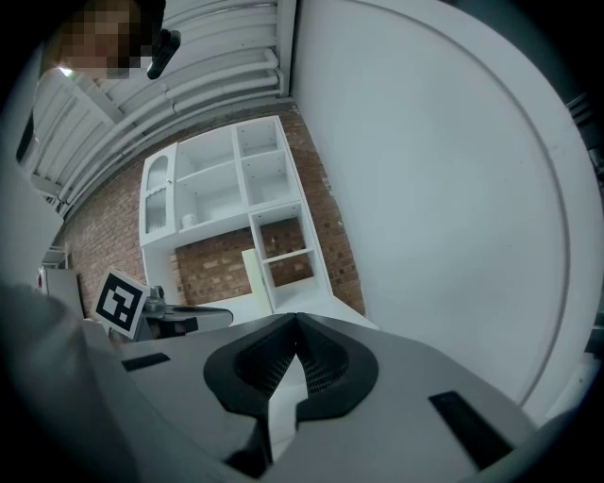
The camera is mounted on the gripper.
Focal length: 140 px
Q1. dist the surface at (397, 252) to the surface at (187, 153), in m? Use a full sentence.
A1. The direct distance between the surface at (397, 252) and the surface at (187, 153) works out to 1.388 m.

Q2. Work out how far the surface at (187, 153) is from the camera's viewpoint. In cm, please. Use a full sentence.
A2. In this image, the depth of the surface at (187, 153) is roughly 73.2 cm.

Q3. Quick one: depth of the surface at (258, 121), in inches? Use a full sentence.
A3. The camera is separated from the surface at (258, 121) by 28.4 in.

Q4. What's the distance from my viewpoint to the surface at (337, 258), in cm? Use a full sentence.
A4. Seen from the camera, the surface at (337, 258) lies at a depth of 96.1 cm.

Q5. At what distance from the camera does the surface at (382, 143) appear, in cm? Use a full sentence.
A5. Along the camera's viewing axis, the surface at (382, 143) is 45.4 cm out.

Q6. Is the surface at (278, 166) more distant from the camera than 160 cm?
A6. No

